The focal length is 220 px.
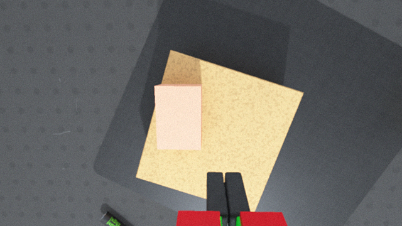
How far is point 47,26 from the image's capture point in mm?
247

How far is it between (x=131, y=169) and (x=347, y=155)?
0.262 m

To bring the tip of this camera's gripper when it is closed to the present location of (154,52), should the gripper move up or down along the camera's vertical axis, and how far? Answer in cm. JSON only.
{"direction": "up", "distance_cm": 10.3}

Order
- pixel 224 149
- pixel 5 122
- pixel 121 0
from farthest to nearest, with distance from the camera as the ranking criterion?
1. pixel 5 122
2. pixel 121 0
3. pixel 224 149

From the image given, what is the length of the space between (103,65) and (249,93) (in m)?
0.170

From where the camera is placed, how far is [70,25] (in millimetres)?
245

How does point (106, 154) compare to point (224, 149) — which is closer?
point (224, 149)

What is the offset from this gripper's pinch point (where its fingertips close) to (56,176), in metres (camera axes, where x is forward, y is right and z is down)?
(0.171, -0.197, 0.046)

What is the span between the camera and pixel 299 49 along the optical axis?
238 millimetres

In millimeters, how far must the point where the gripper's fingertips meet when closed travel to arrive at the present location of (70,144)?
238

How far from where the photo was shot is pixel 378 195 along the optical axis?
0.268 metres

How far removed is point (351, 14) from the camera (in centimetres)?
23.0

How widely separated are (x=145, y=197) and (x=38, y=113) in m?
0.167

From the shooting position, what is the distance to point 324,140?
257 millimetres

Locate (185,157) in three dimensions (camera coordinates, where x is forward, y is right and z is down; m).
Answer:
(0.208, -0.015, 0.042)

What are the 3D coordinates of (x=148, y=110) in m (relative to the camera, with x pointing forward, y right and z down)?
(0.259, -0.062, -0.003)

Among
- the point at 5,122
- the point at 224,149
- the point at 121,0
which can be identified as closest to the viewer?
the point at 224,149

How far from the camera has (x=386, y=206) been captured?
0.887 feet

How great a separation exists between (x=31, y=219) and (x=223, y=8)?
0.367m

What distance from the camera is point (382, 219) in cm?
27.4

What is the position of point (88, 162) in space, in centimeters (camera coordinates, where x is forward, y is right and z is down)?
(27.7, -14.2, 6.2)

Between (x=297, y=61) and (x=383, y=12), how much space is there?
97 millimetres

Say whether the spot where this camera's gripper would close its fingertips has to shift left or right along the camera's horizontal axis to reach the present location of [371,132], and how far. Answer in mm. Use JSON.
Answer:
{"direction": "right", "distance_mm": 185}

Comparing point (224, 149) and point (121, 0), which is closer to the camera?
point (224, 149)

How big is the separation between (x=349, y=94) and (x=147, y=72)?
22.9cm

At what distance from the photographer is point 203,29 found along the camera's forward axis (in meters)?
0.239
